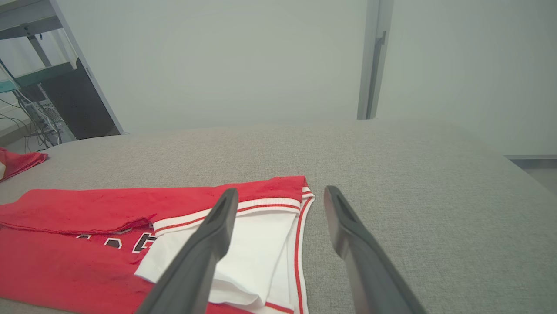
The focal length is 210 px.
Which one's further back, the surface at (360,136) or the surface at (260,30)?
the surface at (260,30)
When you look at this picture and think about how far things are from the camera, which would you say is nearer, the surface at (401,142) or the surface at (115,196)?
the surface at (115,196)
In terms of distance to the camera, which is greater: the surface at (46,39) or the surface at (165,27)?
the surface at (46,39)
